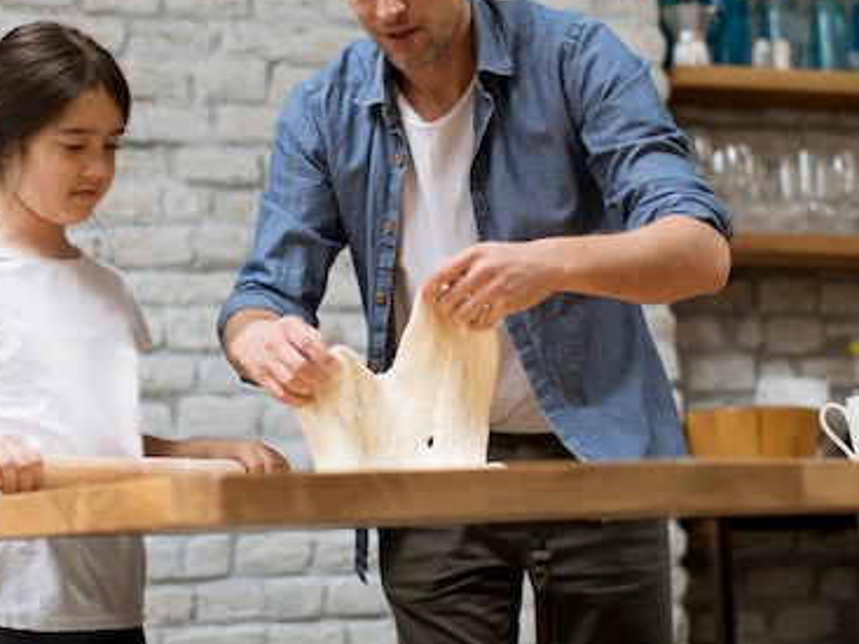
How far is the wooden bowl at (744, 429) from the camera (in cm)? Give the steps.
Edges: (685, 432), (820, 432)
Actual size ~ 20.3 cm
Apparent size = 820 - 685 = 135 px
Focal length ~ 1840 px
Distance = focal length * actual size / apparent size = 1840 * 20.3 / 135 = 276.7 cm
